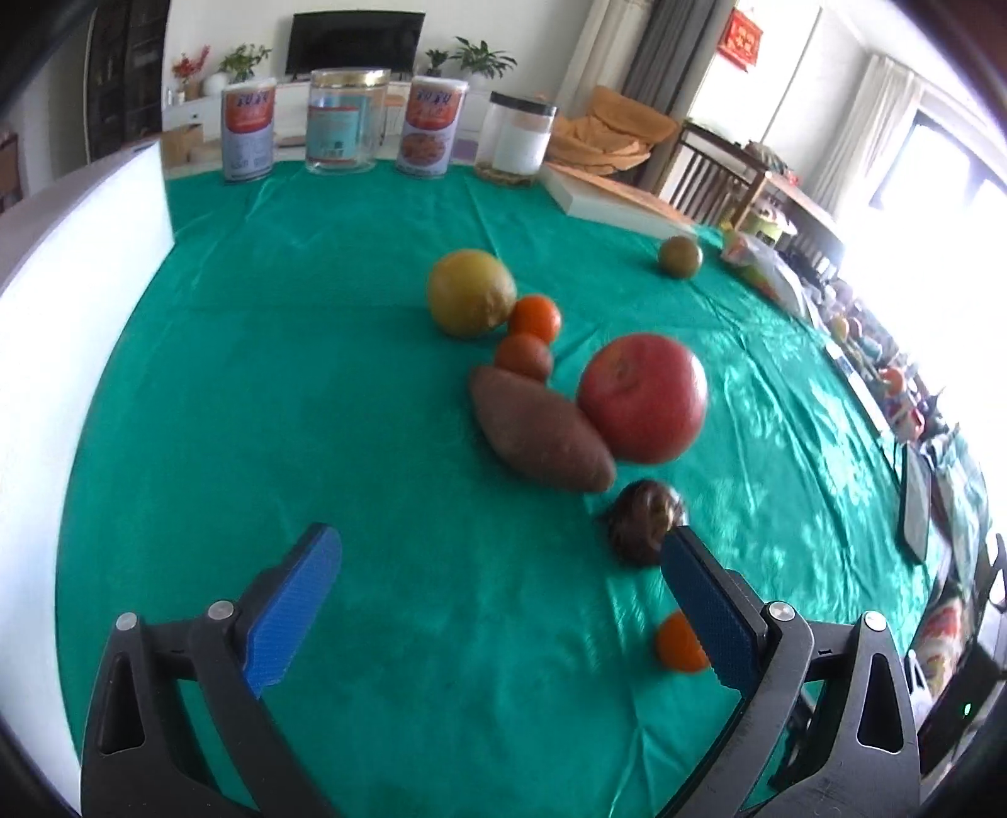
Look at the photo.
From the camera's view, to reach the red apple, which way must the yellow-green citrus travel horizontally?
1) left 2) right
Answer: 2
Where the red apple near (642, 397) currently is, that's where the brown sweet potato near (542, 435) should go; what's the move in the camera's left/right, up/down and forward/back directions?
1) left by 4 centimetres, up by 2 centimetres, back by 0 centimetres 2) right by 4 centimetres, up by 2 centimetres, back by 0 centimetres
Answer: 2
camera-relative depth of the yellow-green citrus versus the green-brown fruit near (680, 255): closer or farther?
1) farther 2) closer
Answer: 2
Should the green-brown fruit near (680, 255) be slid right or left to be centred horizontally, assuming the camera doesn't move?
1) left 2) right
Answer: 1
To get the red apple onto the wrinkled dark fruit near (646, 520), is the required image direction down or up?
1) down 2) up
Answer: 1
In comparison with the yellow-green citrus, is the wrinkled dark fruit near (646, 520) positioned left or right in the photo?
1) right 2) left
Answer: 1
